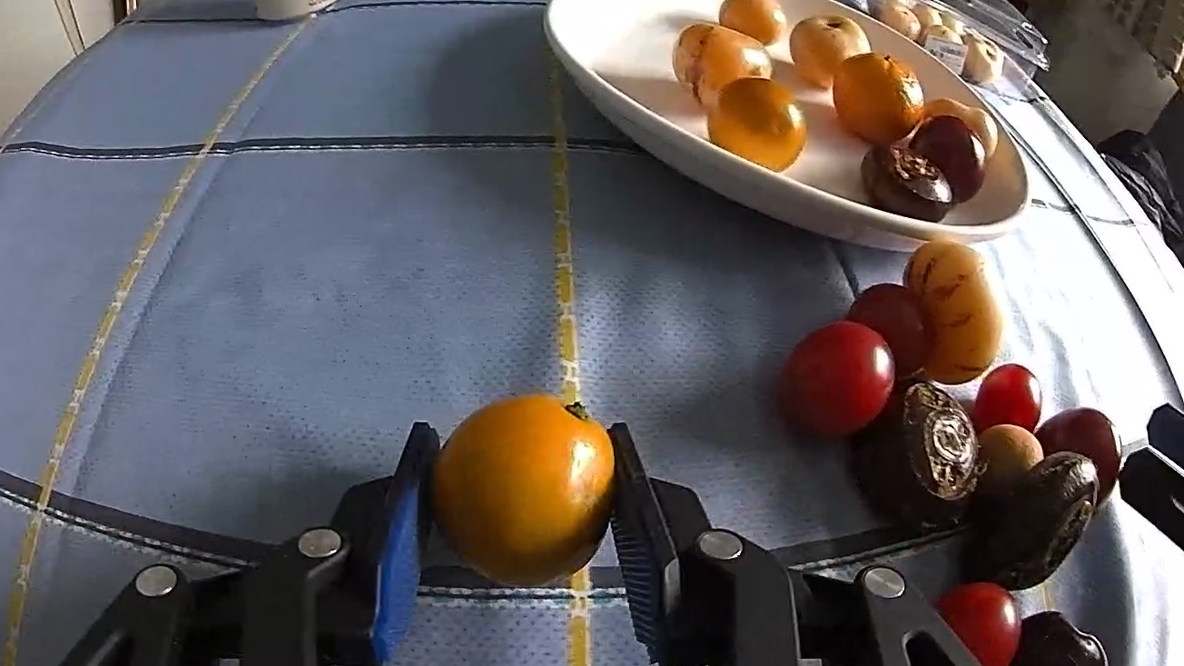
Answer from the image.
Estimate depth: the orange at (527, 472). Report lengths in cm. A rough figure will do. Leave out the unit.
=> 9
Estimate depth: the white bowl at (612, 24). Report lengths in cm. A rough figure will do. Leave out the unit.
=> 27
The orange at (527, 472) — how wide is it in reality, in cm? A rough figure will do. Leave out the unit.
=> 3
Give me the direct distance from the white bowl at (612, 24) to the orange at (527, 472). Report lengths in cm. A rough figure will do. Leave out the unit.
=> 25
